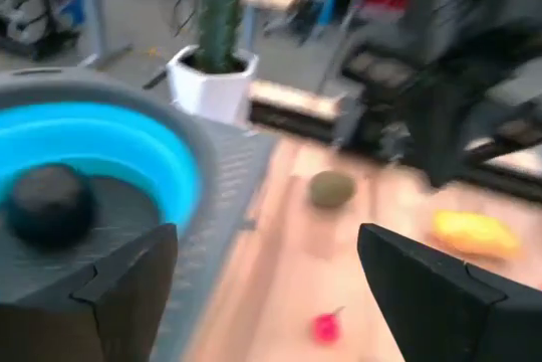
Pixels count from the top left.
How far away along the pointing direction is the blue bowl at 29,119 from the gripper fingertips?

14.1 centimeters

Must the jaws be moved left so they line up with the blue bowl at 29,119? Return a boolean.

True

